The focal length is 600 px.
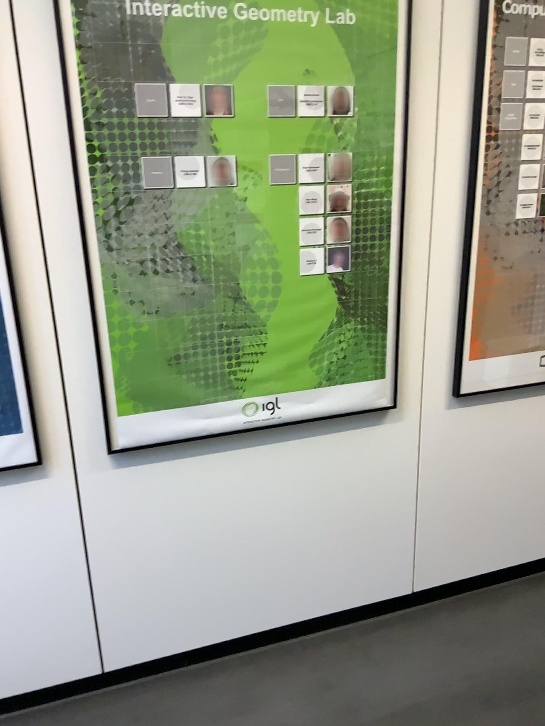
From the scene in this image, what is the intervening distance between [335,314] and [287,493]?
2.00 feet

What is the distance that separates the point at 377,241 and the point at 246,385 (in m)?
0.58

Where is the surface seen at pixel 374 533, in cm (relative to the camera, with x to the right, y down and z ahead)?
(36, 63, 212)

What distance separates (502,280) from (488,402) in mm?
435

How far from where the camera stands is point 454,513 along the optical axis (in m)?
2.21

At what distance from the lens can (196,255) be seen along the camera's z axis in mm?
1625

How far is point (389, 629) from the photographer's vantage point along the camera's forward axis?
2162mm

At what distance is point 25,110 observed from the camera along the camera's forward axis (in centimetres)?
143

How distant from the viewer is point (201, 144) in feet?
5.09

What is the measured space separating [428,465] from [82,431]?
117cm

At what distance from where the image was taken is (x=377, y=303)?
1844 millimetres

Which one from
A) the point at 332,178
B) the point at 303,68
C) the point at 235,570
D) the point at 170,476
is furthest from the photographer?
the point at 235,570

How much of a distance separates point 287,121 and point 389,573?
158cm

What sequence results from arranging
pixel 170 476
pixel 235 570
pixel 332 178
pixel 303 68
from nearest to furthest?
pixel 303 68, pixel 332 178, pixel 170 476, pixel 235 570

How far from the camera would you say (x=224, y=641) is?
6.76 feet

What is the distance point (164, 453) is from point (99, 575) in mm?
434

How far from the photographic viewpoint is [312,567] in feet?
6.84

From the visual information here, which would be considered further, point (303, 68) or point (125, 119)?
point (303, 68)

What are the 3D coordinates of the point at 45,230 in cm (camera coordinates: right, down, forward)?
(-57, -31, 151)

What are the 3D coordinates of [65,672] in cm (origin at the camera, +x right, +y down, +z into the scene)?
(-64, 99, 188)

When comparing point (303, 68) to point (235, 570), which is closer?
point (303, 68)

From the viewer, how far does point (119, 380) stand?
1661 mm

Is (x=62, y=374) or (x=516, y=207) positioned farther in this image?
(x=516, y=207)
